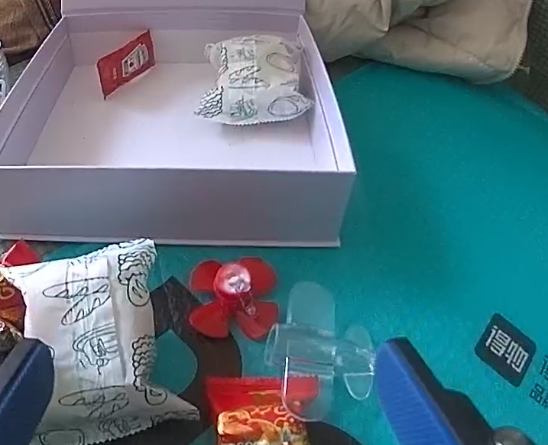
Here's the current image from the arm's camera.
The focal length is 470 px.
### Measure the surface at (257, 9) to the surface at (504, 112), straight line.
26.6 cm.

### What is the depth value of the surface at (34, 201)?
24.4 cm.

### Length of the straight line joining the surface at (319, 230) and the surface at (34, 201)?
16.8 cm.

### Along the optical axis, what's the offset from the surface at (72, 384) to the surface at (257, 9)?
21.2 cm.

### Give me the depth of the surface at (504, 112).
43.4 cm.

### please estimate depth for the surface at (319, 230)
28.0 cm.

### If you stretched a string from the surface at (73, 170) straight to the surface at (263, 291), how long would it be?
12.4 cm.

